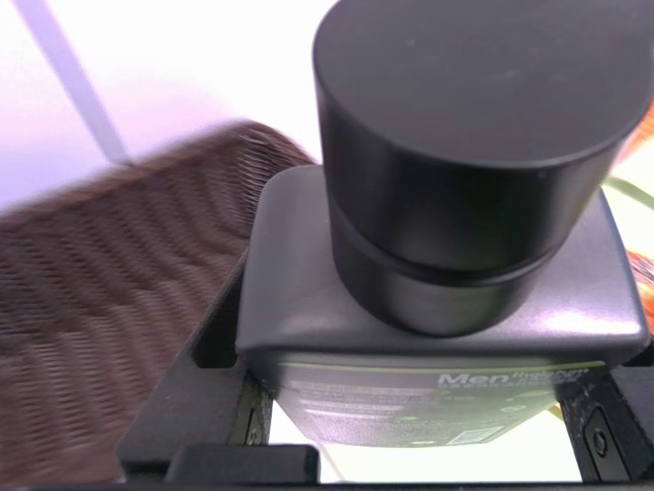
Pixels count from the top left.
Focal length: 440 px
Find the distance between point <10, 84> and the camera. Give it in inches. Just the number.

10.7

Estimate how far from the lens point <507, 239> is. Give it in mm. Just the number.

48

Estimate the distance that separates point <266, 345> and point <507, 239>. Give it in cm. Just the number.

4.2

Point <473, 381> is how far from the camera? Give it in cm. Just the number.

7.8

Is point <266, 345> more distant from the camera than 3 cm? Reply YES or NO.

YES

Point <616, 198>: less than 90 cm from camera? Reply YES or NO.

YES

